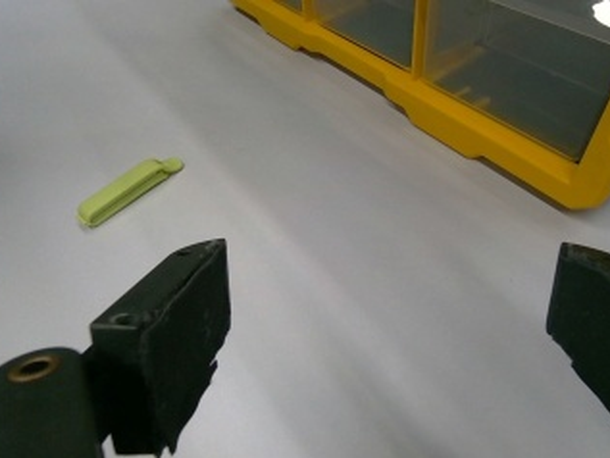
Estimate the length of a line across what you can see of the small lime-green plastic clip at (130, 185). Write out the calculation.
Real size ≈ 6.6 cm
Edges: (80, 220), (172, 158)
Size in the image = sqrt((172 - 80)^2 + (220 - 158)^2) = 111 px
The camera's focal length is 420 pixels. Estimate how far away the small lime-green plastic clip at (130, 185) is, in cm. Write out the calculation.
Distance = focal length * real size / size in the image = 420 * 6.6 / 111 = 25.0 cm
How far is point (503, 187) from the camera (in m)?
0.240
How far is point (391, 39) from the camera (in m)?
0.278
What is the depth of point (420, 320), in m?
0.192
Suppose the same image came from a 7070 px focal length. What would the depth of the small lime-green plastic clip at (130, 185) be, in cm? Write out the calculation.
Distance = focal length * real size / size in the image = 7070 * 6.6 / 111 = 420.4 cm
